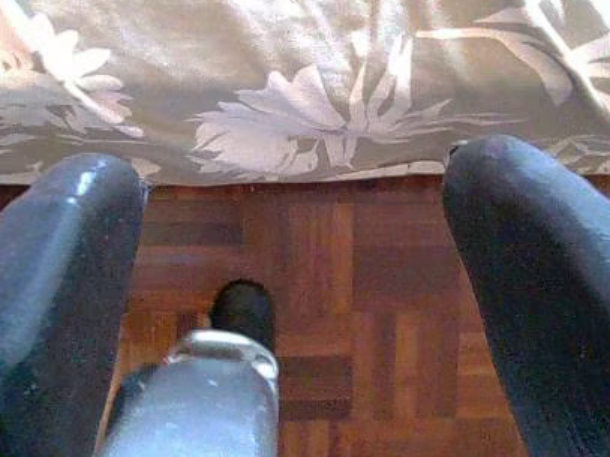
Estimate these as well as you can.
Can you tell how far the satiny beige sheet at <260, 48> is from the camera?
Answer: 30.0 cm.
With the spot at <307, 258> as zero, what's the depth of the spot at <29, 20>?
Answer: -43.6 cm.
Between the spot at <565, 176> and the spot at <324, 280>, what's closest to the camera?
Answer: The spot at <565, 176>.
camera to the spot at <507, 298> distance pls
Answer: 8.3 cm.
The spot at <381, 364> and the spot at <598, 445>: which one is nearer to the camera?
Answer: The spot at <598, 445>.
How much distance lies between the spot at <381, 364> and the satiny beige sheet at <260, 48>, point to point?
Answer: 51.2 cm.
